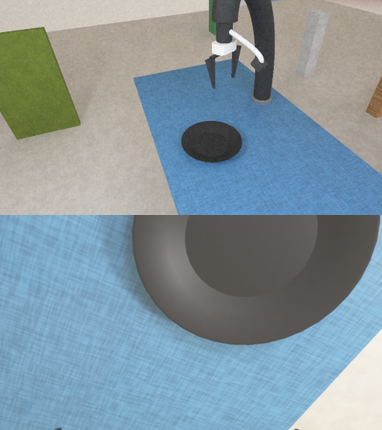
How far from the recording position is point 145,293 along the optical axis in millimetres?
358

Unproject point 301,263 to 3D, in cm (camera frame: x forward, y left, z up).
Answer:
(33.7, -10.7, 5.7)

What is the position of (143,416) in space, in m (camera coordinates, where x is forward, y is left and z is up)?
(0.456, 0.062, -0.124)

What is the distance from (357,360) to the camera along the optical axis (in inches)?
53.02

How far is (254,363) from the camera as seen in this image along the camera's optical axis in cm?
40.9

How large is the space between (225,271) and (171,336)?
9.7 cm

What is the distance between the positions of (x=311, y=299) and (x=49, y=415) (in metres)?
0.352

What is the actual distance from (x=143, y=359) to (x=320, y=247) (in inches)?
8.84

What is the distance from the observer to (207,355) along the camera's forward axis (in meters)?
0.402

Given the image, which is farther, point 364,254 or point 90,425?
point 90,425

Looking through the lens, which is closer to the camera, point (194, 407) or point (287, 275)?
point (287, 275)

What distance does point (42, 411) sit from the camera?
448 millimetres

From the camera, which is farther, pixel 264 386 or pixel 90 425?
pixel 90 425

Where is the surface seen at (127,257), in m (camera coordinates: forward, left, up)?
(0.336, 0.062, 0.063)

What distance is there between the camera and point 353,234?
1.016 feet

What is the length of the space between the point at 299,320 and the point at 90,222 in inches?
8.84

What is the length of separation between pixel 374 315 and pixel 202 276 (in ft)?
0.635

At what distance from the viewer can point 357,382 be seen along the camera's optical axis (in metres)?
1.409

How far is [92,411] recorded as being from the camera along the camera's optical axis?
0.448 metres

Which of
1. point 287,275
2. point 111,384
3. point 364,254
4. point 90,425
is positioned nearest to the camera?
point 364,254

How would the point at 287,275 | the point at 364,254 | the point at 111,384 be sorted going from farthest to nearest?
the point at 111,384, the point at 287,275, the point at 364,254

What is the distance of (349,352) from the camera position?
402 mm

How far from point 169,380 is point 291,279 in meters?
0.186
